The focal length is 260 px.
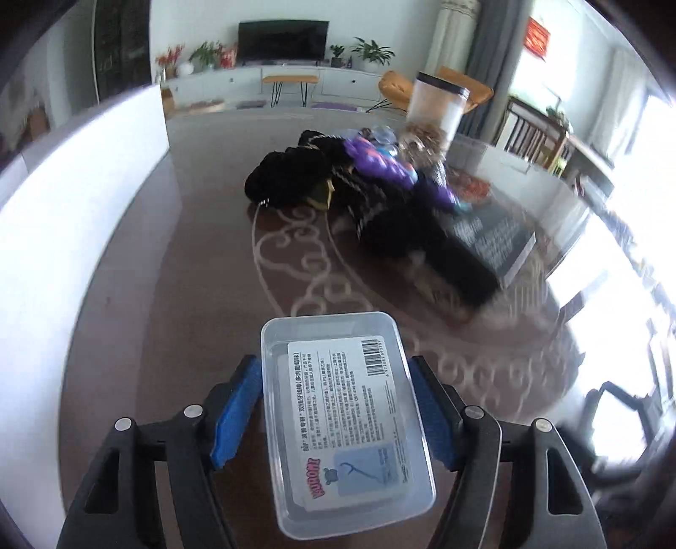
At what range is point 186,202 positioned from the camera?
203 millimetres

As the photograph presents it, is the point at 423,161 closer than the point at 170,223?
No

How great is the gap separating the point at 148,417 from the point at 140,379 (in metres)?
0.02

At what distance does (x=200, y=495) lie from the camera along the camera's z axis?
0.04m

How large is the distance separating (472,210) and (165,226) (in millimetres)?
256

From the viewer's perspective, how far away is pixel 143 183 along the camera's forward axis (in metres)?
0.22

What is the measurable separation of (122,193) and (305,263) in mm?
196

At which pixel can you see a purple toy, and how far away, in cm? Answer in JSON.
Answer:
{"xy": [381, 162], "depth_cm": 16.5}

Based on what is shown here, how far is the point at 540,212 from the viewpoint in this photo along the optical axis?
0.30m

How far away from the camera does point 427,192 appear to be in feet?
0.60

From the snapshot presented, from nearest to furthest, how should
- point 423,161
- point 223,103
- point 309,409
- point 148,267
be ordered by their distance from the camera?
point 309,409 → point 148,267 → point 423,161 → point 223,103

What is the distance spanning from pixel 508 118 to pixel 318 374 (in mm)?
2724

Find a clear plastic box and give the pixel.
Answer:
(346, 422)

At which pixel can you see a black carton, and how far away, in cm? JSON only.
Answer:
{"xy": [490, 237], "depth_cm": 16.5}

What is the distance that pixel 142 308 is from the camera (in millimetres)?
138

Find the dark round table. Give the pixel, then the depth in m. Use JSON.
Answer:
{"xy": [190, 295], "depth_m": 0.149}

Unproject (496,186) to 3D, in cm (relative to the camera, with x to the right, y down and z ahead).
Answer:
(25.2, -16.2, 31.3)

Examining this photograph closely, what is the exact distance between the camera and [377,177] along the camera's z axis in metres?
0.17

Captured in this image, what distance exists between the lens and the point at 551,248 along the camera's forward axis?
0.797 feet

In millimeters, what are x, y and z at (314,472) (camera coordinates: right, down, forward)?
(-6, 61, 73)
